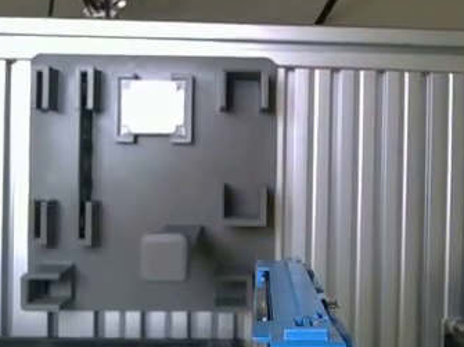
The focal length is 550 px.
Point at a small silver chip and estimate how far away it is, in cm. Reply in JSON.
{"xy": [153, 108], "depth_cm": 44.8}
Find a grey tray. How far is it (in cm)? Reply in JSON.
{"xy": [153, 190], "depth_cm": 46.2}
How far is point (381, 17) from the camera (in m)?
1.311
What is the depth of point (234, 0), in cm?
129.7
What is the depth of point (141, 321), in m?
0.467
